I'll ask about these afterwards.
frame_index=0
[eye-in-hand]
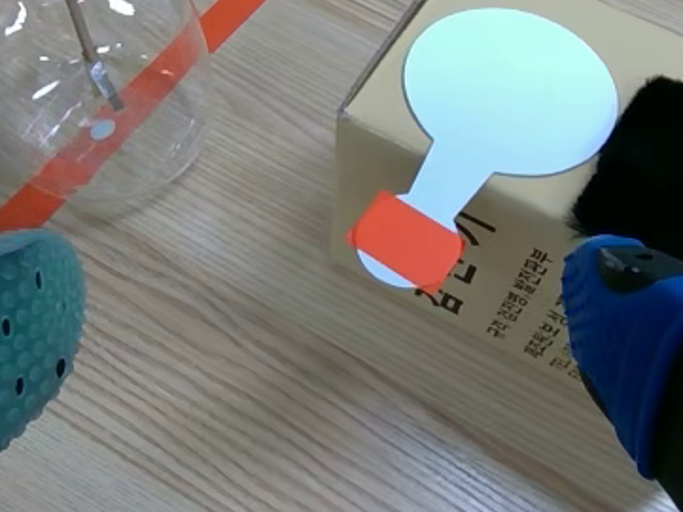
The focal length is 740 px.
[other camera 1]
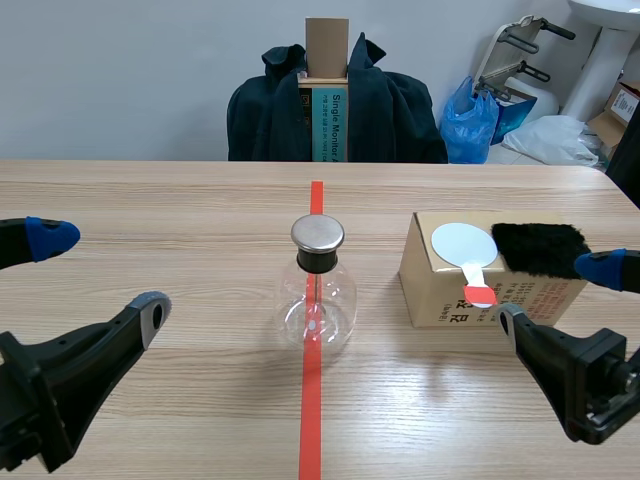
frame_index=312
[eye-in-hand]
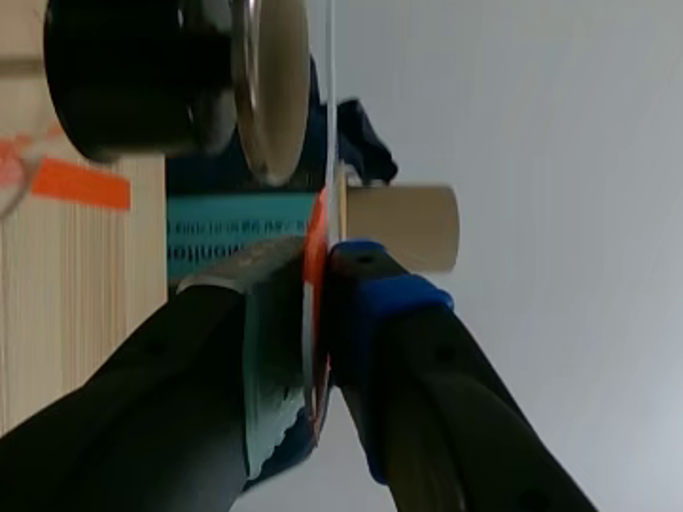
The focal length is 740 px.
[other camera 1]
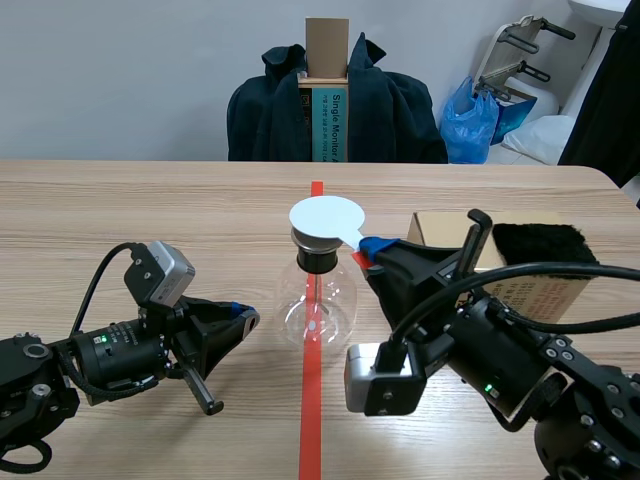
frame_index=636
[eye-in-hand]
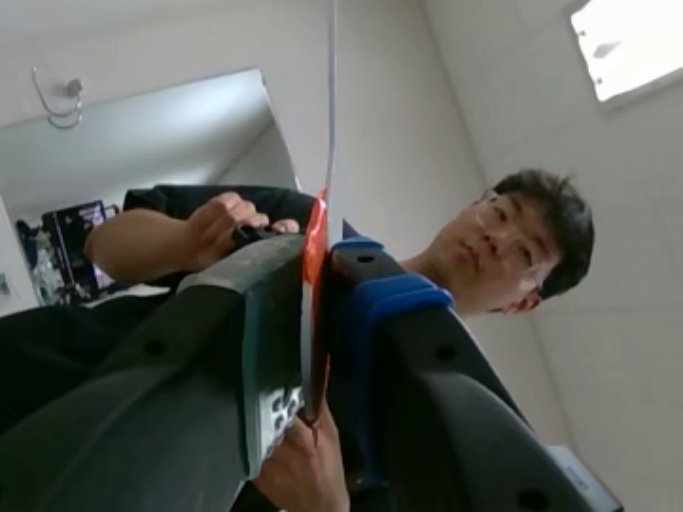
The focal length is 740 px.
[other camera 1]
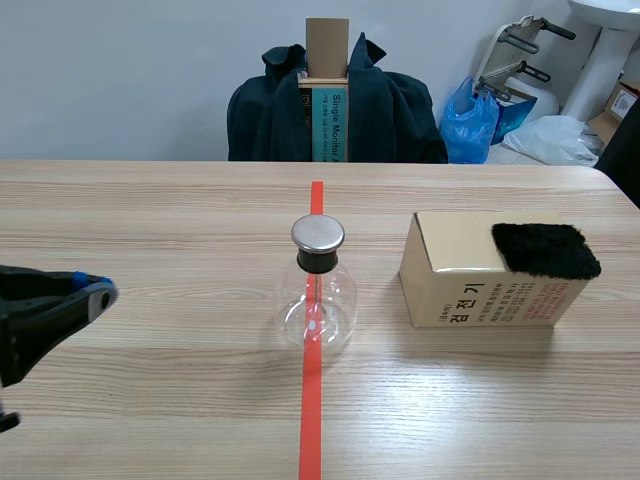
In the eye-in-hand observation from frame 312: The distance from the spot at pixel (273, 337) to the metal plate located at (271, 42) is 0.06 m.
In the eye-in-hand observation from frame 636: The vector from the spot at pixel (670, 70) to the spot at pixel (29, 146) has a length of 1.95 m.
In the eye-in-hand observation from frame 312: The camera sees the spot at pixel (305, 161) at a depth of 0.59 m.
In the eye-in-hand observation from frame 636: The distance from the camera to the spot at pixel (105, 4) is 2.19 m.
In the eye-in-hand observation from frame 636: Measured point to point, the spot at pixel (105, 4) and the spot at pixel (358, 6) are 0.87 m apart.
